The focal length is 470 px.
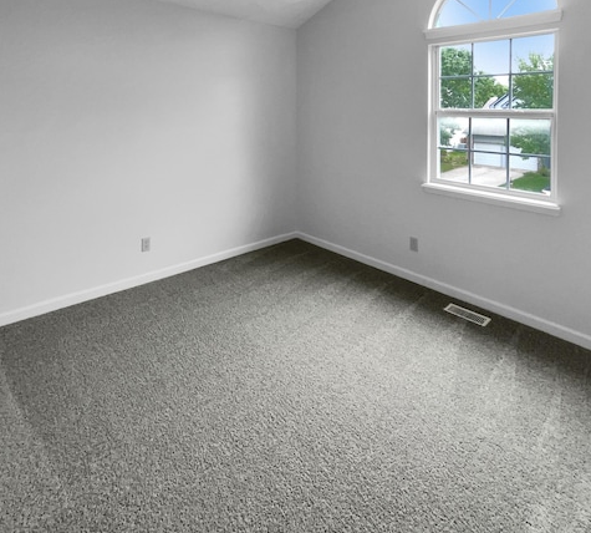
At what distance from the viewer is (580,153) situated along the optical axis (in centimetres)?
286

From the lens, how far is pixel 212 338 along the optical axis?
308cm

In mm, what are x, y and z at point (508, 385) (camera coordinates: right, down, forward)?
(1148, 639, 2619)

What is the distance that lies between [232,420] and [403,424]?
2.71ft

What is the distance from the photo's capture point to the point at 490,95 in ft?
10.9

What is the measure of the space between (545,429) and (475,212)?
169cm

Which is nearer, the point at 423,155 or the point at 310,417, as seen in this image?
the point at 310,417

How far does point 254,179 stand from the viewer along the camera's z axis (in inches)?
183

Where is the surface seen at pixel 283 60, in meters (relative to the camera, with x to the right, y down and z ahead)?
(-0.13, -2.08, 4.63)

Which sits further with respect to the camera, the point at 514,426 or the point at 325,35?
the point at 325,35

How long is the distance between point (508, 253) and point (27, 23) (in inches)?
142

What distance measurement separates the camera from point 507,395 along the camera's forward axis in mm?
2536

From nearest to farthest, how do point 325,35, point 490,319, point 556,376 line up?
point 556,376 → point 490,319 → point 325,35

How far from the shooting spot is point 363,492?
189 cm

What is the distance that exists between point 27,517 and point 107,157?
8.42ft

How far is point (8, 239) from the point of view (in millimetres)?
3103

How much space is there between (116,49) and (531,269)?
11.1 feet

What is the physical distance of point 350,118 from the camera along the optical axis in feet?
14.1

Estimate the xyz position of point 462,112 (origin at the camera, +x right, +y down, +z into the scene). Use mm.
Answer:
(1236, -1147, 3483)

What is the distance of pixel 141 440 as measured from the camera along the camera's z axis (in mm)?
2143

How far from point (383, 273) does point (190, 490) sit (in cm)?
278

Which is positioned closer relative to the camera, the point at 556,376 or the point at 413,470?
the point at 413,470

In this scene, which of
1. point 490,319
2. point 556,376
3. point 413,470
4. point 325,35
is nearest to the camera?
point 413,470
